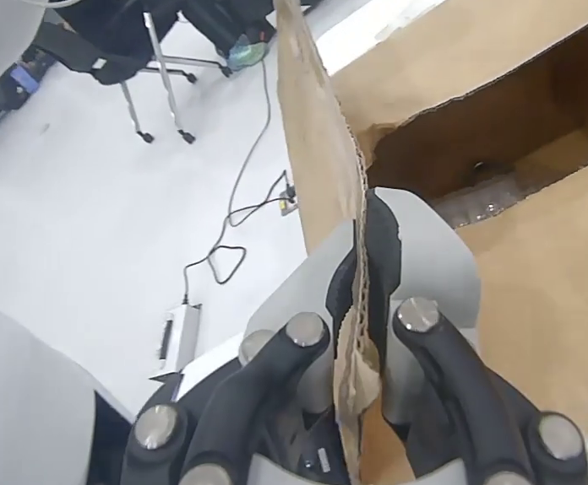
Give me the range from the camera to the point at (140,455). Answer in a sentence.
The point at (140,455) appears at a camera distance of 7.1 centimetres.
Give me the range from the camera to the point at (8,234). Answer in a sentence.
The point at (8,234) appears at a camera distance of 305.7 centimetres.
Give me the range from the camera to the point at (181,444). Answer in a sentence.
The point at (181,444) appears at a camera distance of 7.2 centimetres.
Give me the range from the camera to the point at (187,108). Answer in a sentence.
The point at (187,108) appears at a camera distance of 235.8 centimetres.
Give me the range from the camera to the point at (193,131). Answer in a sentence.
The point at (193,131) appears at a camera distance of 219.4 centimetres.
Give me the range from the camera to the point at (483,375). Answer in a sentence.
The point at (483,375) appears at a camera distance of 7.1 centimetres.
